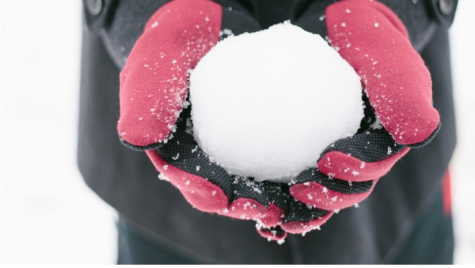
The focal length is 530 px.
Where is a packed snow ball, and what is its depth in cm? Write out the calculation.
Location: (273, 102)
Opposite edges: (192, 118), (360, 84)
Size in the image = sqrt((360 - 192)^2 + (118 - 84)^2) = 171 px
Real size: about 11.6 cm
Distance from the camera = focal length * real size / size in the image = 530 * 11.6 / 171 = 36.0 cm
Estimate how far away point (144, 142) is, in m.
0.320
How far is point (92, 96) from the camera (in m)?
0.456
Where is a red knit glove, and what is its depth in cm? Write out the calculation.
Location: (173, 121)
Opposite edges: (145, 26), (270, 238)
Size in the image = sqrt((270 - 145)^2 + (238 - 26)^2) = 246 px
Real size: about 15.8 cm
Distance from the camera = focal length * real size / size in the image = 530 * 15.8 / 246 = 34.0 cm
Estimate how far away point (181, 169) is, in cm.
32.5
